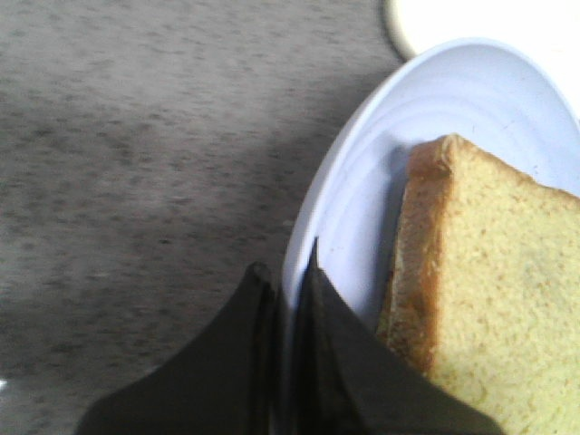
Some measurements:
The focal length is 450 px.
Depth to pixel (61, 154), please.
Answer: It's 6.5 inches away.
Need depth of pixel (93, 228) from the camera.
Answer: Approximately 6.5 inches.
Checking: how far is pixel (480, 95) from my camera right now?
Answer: Around 7.3 inches.
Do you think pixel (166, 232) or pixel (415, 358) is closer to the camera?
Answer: Pixel (415, 358) is the nearer one.
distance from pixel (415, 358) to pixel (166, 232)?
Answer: Approximately 4.0 inches.
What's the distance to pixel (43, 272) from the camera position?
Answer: That's 6.2 inches.
